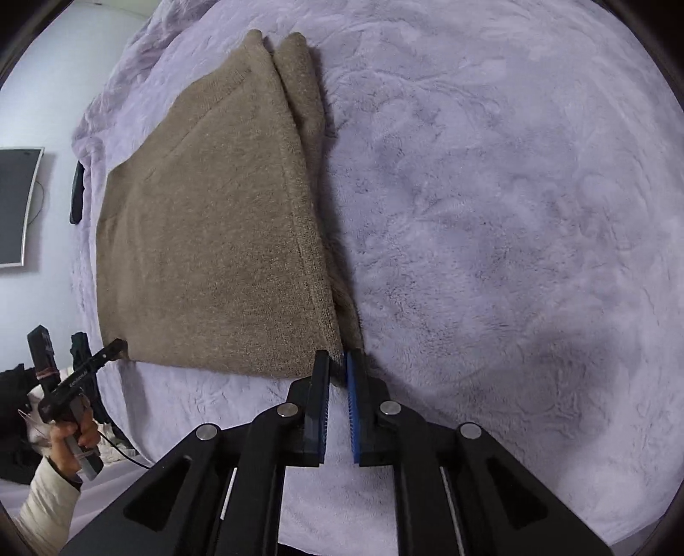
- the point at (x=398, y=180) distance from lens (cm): 11.6
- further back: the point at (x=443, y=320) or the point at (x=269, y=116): point at (x=269, y=116)
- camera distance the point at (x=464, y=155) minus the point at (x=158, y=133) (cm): -10.3
